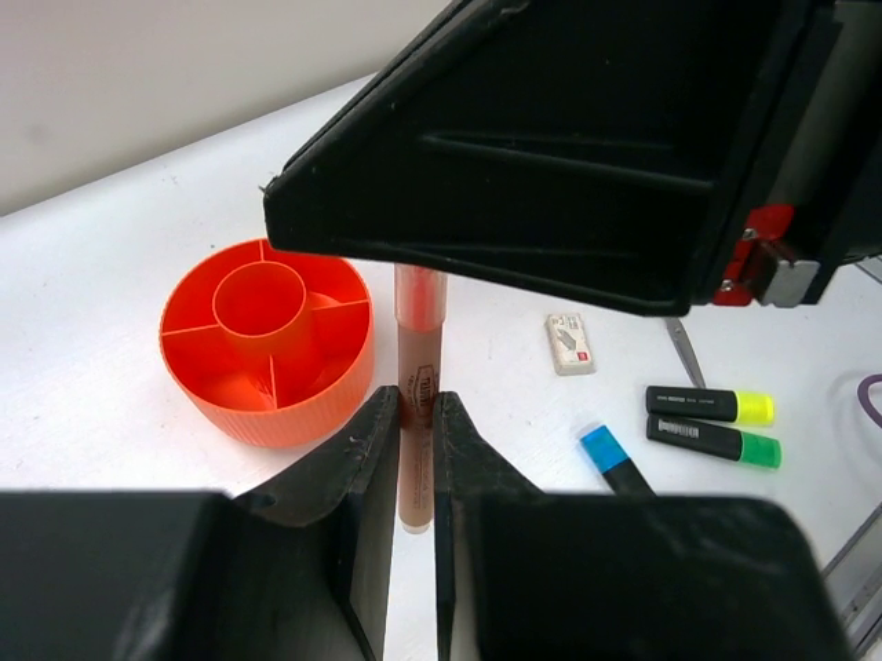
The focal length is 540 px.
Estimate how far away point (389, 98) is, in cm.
8.7
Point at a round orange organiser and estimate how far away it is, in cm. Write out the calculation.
Pixel: (308, 358)
Opposite edges: (163, 319), (372, 370)
Size in pixels = √((372 - 163)² + (370 - 319)²) = 215 px
Physical size ≈ 15.2 cm
Distance = focal length × physical size / size in pixels = 540 × 15.2 / 215 = 38.2 cm
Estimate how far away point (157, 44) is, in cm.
51.4
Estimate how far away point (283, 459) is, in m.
0.43
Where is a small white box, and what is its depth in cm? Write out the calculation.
Pixel: (568, 336)
Opposite edges: (564, 315), (576, 374)
Size in pixels = √((576 - 564)² + (374 - 315)²) = 60 px
Physical size ≈ 5.6 cm
Distance = focal length × physical size / size in pixels = 540 × 5.6 / 60 = 50.4 cm
